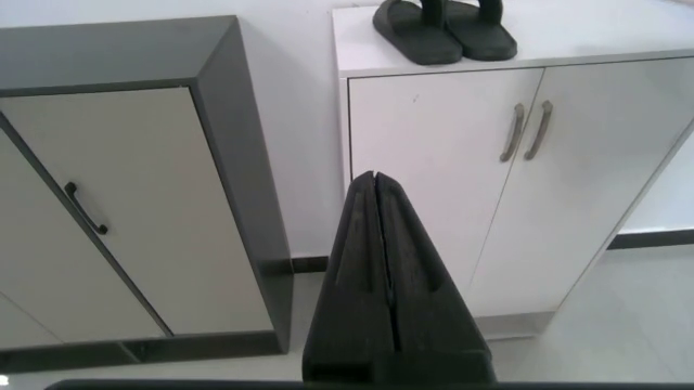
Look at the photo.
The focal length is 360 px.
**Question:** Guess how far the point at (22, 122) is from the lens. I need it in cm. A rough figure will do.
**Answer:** roughly 38 centimetres

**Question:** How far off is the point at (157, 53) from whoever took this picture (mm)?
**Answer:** roughly 414 millimetres

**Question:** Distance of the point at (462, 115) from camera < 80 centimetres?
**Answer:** yes

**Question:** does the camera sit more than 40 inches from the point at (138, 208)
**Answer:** no

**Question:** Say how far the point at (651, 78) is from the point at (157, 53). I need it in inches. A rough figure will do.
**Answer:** roughly 22 inches

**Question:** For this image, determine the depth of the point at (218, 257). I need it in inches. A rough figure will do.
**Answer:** roughly 22 inches

